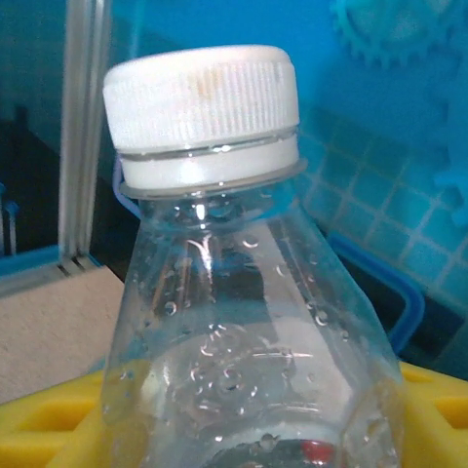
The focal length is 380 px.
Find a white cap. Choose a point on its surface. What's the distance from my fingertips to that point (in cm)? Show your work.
Where the fingertips would meet: pixel (260, 379), depth ≈ 9.3 cm
White cap: pixel (198, 97), depth ≈ 6.4 cm
Ahead = object depth − fingertip depth = 6.4 − 9.3 = -2.9 cm
Right of the fingertips ≈ -1.1 cm
Down from the fingertips ≈ -5.8 cm
Distance = √(ahead² + right² + down²) = √((-2.9)² + (-1.1)² + (-5.8)²) = 6.6 cm
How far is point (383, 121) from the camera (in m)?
0.339
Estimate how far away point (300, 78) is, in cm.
37.9
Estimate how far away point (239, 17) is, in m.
0.405
